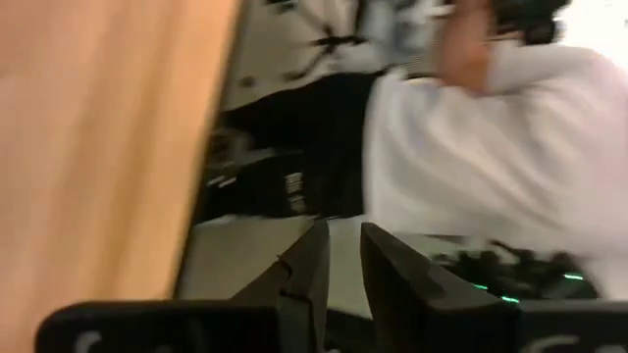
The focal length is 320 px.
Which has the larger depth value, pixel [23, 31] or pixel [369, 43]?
pixel [369, 43]
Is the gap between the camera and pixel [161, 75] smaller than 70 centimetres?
yes
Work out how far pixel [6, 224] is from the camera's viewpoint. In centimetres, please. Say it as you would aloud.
twenty-five centimetres
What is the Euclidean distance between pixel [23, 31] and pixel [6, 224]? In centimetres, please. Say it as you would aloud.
fifteen centimetres
